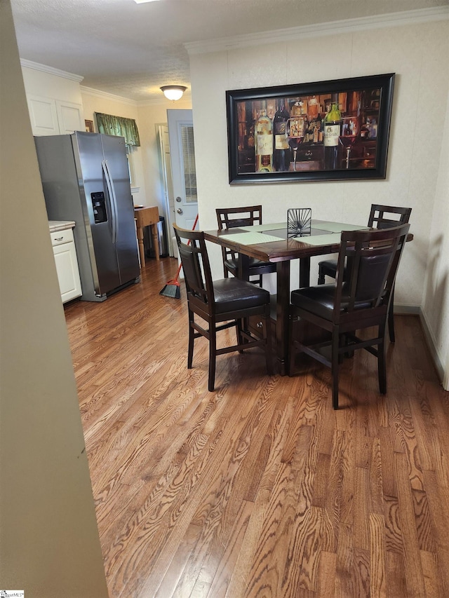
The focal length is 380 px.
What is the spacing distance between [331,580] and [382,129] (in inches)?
125

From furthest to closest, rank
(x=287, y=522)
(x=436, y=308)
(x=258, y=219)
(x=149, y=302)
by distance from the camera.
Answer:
(x=149, y=302) > (x=258, y=219) > (x=436, y=308) > (x=287, y=522)

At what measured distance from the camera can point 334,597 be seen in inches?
47.1

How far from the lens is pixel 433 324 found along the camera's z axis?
2801 millimetres

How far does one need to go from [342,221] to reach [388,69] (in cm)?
124

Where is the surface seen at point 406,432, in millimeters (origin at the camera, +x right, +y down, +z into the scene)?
(934, 687, 1928)

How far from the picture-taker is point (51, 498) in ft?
2.30

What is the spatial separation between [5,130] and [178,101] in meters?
6.05

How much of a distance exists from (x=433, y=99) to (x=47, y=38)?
10.7 feet

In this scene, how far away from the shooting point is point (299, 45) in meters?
3.20

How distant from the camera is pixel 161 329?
133 inches

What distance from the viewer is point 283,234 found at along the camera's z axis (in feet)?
8.66

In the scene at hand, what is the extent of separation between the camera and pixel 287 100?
3318 millimetres

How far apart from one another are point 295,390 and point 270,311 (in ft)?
1.76

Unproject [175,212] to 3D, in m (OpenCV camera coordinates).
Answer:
(-0.62, -1.11, 4.80)

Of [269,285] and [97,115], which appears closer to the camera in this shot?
[269,285]

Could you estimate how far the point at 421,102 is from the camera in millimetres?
3029

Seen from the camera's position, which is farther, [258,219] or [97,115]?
[97,115]

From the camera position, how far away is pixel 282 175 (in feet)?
11.5

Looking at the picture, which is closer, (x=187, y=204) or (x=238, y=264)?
(x=238, y=264)

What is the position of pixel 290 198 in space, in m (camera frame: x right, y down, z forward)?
(0.63, -0.96, 3.57)

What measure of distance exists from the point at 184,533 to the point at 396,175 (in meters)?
3.11

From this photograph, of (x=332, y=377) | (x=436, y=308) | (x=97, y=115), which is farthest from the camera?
(x=97, y=115)
